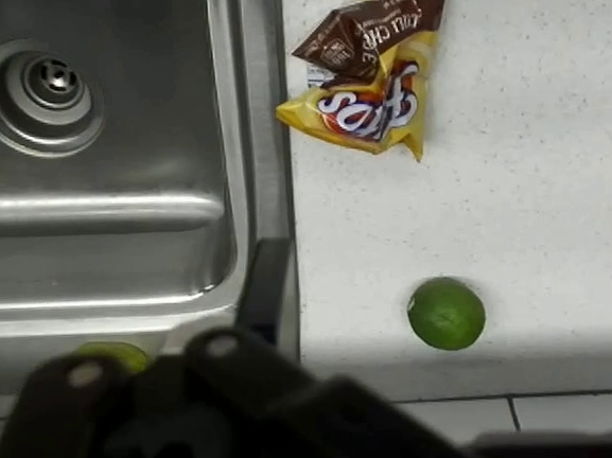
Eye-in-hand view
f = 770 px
Which vertical line of a 3x3 composition grid lies closer to the green lime: right or left? Right.
Starting at the middle of the photo, does the path to the green lime head away from or towards the right border? Towards.
